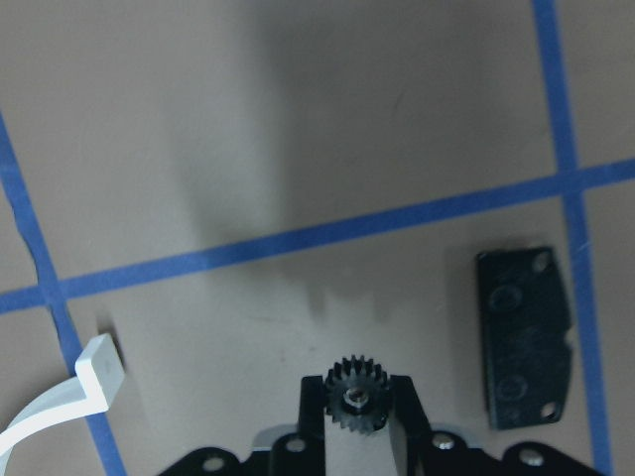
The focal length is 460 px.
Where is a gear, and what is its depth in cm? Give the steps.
Location: (358, 387)
Endpoints: (358, 359), (358, 429)
Span in pixels = 429 - 359 = 70 px
Physical span ≈ 2.1 cm
Depth = focal length * physical span / span in pixels = 460 * 2.1 / 70 = 13.8 cm
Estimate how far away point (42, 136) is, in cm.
19.6
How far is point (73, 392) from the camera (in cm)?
20.2
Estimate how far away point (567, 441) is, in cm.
23.5
